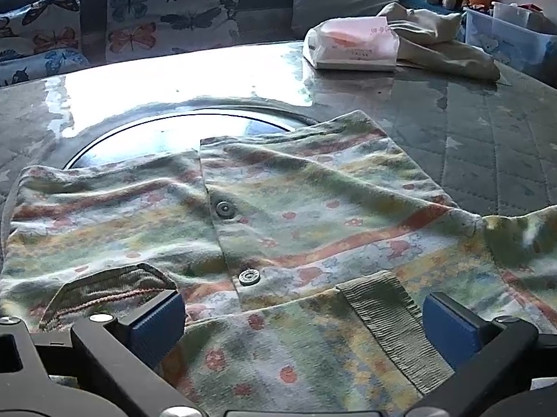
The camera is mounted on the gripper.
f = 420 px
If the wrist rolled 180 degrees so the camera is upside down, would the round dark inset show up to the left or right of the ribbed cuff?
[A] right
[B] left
[A]
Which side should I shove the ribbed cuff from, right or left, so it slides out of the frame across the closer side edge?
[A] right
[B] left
[B]
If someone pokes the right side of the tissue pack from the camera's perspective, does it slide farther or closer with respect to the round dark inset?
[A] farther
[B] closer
[B]
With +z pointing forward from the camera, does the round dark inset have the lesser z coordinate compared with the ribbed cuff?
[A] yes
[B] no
[B]
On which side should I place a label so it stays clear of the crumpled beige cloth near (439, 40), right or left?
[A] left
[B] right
[A]
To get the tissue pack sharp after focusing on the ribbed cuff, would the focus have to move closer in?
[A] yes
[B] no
[B]
